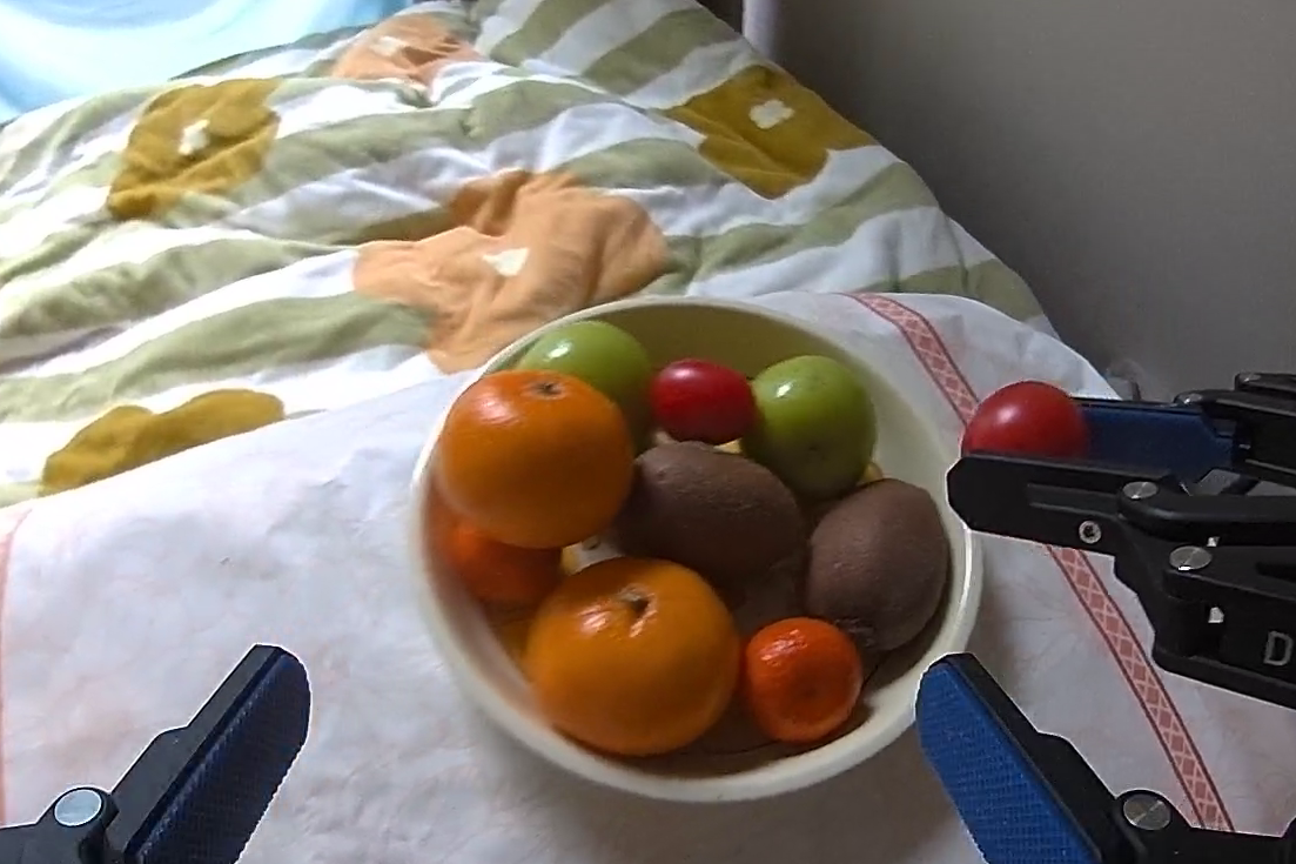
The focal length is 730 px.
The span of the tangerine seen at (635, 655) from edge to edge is 6.0 cm.
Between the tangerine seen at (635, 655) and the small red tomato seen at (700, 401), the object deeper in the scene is the small red tomato.
